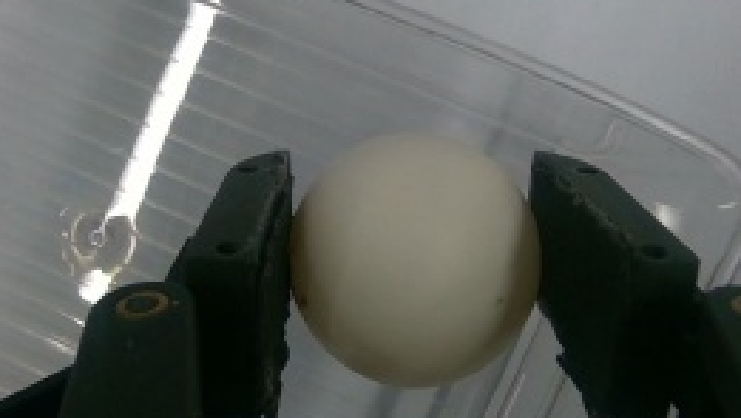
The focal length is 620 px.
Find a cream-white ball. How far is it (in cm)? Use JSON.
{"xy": [415, 257], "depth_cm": 7.6}
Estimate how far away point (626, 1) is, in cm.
17.6
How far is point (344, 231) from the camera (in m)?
0.080
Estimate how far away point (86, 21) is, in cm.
18.7
